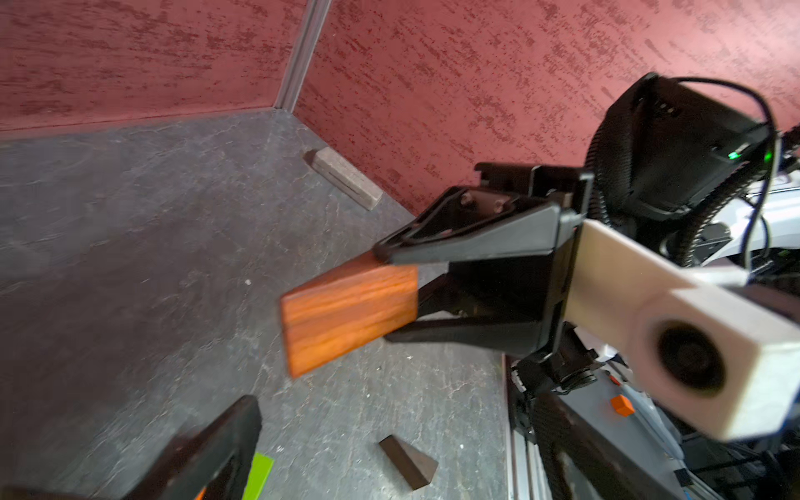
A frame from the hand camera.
<question>For alignment with the green block seen at [262, 462], what lateral step should the arm take?</question>
<answer>left by 11 cm</answer>
<question>In the direction the gripper is pointing, how far off is the green block seen at [262, 462]?</question>
<answer>approx. 7 cm</answer>
<question>quick one: wrist camera frame, up or down for the fingers to point at the green block seen at [262, 462]</question>
<answer>down</answer>
